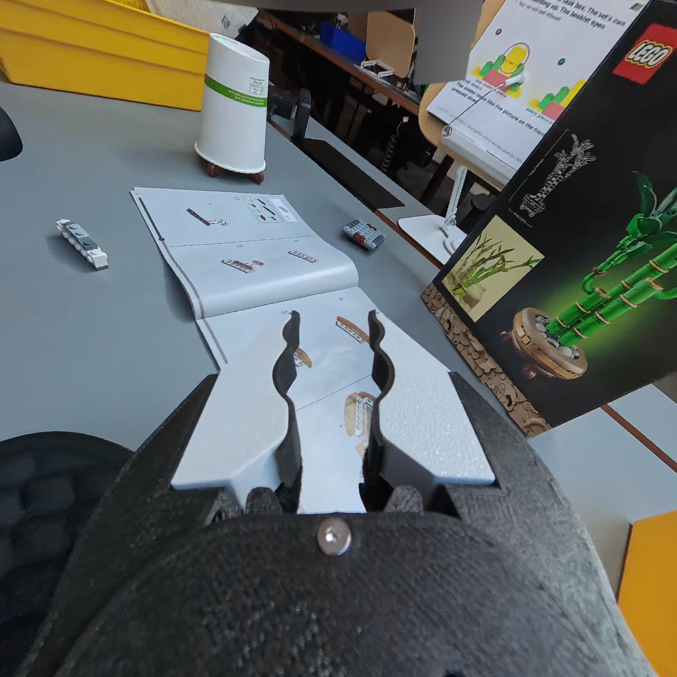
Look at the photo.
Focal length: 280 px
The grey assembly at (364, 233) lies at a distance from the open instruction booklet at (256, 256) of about 15.9 cm.
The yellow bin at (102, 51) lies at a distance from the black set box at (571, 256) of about 58.3 cm.
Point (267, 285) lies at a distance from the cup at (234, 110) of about 22.3 cm.
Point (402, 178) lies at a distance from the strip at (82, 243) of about 342.8 cm.
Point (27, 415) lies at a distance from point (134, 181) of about 26.5 cm.
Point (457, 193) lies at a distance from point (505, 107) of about 12.9 cm.
